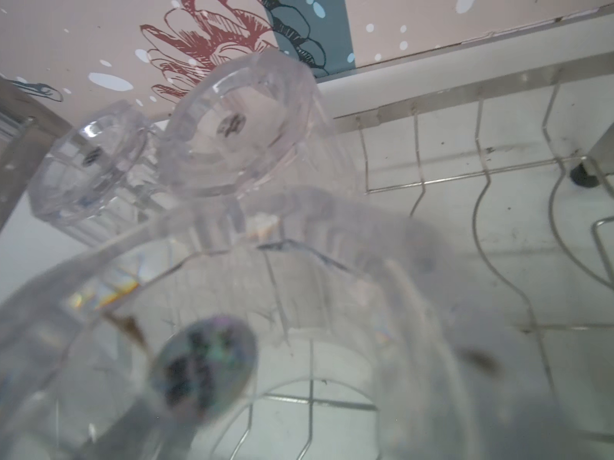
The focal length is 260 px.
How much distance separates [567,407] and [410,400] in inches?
4.81

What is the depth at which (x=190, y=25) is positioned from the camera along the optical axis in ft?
1.018

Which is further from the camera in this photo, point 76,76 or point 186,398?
point 76,76

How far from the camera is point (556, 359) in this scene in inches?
5.70

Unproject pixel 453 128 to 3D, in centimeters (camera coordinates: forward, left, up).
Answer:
(21.8, -12.5, 8.0)

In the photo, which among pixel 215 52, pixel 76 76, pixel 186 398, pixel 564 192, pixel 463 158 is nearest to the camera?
pixel 186 398

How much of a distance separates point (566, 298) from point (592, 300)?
1.1cm

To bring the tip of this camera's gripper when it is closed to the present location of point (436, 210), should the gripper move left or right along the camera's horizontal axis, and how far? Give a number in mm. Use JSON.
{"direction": "right", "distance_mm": 99}

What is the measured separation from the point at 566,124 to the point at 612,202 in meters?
0.063

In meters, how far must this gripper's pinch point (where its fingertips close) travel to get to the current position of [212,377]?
0.043

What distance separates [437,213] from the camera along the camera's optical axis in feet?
0.637

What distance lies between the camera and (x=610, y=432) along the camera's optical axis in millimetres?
129

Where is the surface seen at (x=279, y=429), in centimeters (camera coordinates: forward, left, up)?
(17.7, 1.8, -12.7)

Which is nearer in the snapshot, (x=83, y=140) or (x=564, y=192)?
(x=83, y=140)

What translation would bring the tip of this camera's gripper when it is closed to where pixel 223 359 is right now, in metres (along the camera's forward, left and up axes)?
(0.020, 0.036, -0.004)

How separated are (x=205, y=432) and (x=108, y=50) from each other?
469 mm

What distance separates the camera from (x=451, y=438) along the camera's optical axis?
0.068 metres

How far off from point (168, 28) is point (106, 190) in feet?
1.004

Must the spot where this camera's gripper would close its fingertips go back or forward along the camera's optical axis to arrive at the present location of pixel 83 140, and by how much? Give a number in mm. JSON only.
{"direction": "forward", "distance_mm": 38}

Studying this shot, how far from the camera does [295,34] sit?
30.2 centimetres

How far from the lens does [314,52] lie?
31.4 cm

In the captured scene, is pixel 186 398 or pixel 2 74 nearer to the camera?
pixel 186 398

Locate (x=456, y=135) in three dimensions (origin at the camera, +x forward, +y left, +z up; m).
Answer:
(0.215, -0.125, 0.074)

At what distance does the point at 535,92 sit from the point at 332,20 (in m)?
0.208

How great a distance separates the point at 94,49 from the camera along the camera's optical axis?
0.353m

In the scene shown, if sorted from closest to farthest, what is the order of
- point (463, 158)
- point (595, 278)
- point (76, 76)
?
point (595, 278) → point (463, 158) → point (76, 76)

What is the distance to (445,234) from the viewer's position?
0.188 m
